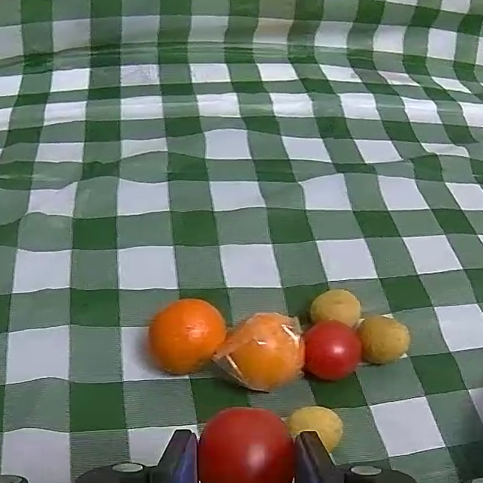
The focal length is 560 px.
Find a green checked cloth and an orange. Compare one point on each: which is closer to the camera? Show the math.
Green checked cloth: pixel (475, 70), depth: about 53.7 cm
Orange: pixel (187, 331), depth: about 26.1 cm
Comparison: 26.1 < 53.7
Answer: orange
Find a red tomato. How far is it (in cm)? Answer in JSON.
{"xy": [246, 446], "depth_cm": 14.1}
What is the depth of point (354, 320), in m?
0.30
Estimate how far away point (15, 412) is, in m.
0.25
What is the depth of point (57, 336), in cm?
27.6
